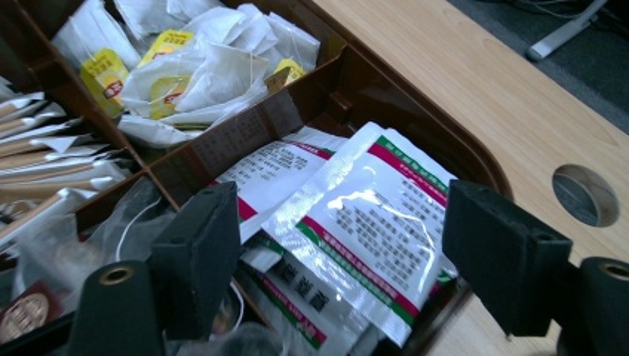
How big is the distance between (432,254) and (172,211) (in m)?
0.109

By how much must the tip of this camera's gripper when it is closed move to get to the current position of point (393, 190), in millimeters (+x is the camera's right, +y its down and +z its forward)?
(27, -1, 32)

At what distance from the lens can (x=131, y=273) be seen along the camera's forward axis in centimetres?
6.2

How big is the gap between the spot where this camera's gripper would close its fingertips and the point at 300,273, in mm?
48

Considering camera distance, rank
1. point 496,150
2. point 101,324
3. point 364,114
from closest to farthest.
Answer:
point 101,324 < point 364,114 < point 496,150

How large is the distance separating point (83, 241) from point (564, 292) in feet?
0.497

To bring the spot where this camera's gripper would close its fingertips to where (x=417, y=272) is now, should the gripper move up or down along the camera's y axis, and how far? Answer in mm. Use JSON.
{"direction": "down", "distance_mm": 31}

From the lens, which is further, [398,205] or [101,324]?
[398,205]

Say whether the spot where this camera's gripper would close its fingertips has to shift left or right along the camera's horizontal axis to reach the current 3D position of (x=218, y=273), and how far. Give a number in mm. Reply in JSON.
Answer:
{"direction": "left", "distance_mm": 32}

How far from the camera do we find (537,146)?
0.247m

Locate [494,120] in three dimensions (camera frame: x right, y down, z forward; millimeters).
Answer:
(143, -45, 253)

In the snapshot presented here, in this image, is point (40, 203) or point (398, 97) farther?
point (398, 97)

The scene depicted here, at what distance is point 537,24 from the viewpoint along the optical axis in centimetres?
141.5

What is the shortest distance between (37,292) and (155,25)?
15.1 centimetres

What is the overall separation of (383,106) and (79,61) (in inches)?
6.83

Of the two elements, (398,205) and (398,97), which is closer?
(398,205)

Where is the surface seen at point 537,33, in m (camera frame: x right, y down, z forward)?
(0.970, -0.626, 1.386)

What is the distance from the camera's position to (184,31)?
0.600 ft

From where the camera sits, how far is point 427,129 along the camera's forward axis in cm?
17.3

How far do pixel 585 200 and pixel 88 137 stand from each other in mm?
327

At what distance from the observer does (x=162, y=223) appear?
0.127m

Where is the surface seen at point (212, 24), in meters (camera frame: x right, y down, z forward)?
(-0.057, -0.087, 0.182)

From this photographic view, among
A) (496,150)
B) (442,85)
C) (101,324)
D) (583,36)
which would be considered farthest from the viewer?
(583,36)

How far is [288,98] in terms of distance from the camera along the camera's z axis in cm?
17.7

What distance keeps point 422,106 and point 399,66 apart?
0.114 m

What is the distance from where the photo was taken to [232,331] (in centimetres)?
11.4

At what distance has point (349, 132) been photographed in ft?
0.716
